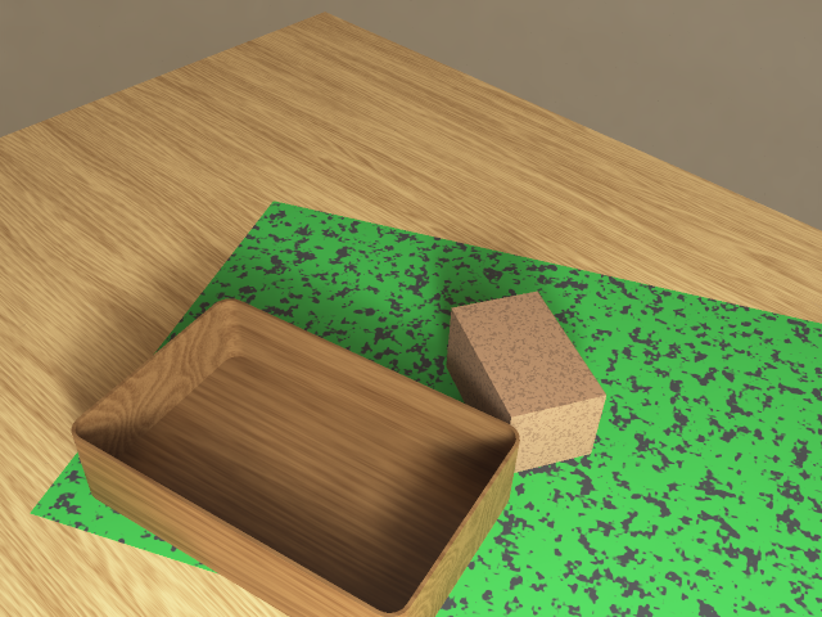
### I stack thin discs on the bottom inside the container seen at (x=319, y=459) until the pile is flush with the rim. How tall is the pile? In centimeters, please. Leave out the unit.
5.1

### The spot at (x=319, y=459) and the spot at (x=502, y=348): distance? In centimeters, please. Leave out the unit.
13.3

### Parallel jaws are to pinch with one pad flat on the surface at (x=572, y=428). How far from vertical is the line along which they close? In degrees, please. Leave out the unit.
90

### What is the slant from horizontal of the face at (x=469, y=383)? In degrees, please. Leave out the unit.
90

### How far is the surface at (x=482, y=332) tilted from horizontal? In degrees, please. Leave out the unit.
0

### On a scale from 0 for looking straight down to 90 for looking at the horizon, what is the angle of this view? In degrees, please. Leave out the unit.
49

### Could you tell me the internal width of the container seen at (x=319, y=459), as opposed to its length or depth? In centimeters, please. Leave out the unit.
13.6

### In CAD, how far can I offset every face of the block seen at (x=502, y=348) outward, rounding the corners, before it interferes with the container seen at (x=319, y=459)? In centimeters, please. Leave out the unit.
0.4

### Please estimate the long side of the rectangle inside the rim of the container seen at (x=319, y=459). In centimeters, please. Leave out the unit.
21.4

